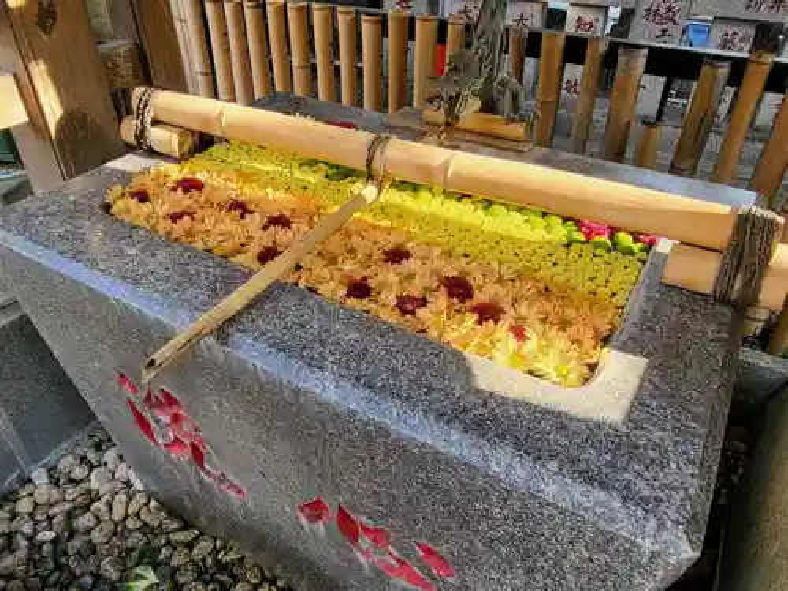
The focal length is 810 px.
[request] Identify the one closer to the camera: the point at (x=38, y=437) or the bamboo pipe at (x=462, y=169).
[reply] The bamboo pipe at (x=462, y=169).
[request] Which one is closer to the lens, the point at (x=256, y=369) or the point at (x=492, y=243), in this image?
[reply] The point at (x=256, y=369).
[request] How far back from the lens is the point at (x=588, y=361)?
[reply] 4.1 ft.
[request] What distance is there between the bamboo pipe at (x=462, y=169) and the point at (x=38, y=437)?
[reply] 4.5 ft.
